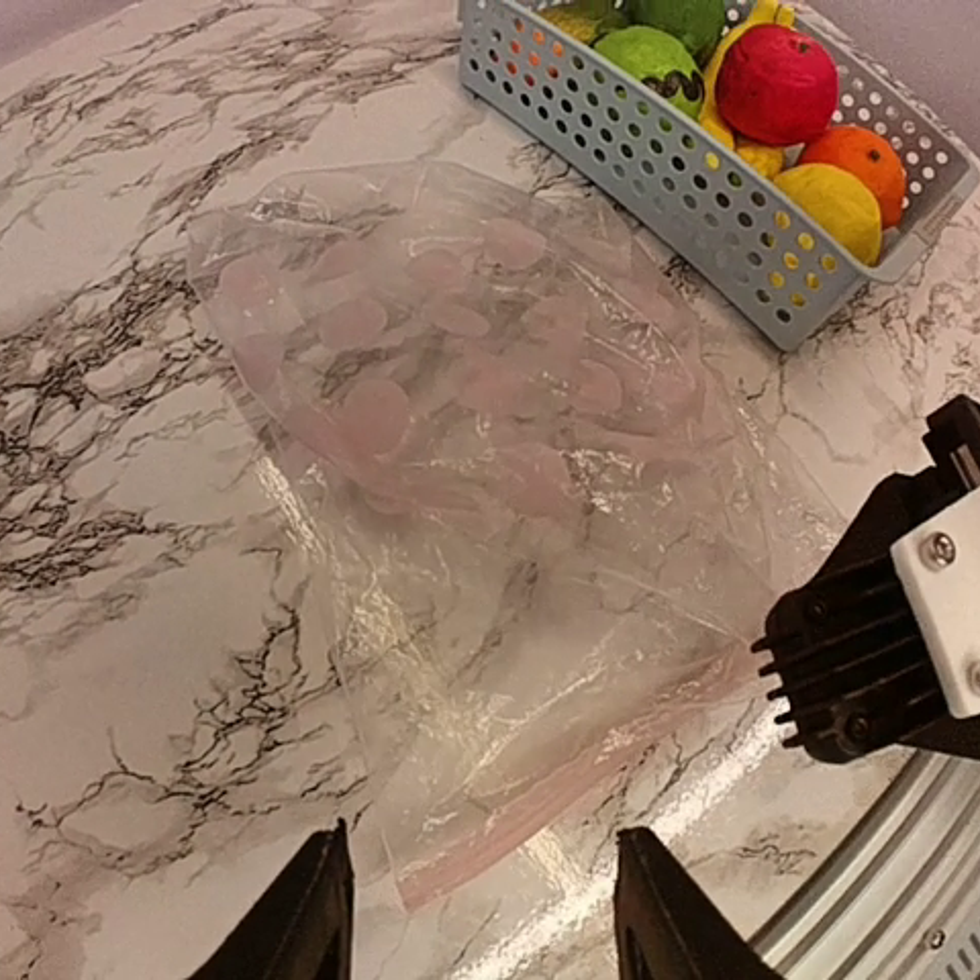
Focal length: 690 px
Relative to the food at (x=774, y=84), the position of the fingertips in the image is lower.
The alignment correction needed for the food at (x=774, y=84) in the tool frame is 0.166 m right and 0.170 m up.
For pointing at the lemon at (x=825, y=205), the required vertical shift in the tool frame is up.
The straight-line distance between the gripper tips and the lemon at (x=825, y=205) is 0.347 m.
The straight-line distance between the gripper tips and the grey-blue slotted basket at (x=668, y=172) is 0.330 m.
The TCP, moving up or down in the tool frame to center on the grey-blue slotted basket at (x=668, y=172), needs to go 0.109 m up.
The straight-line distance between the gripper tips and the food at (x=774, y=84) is 0.400 m.
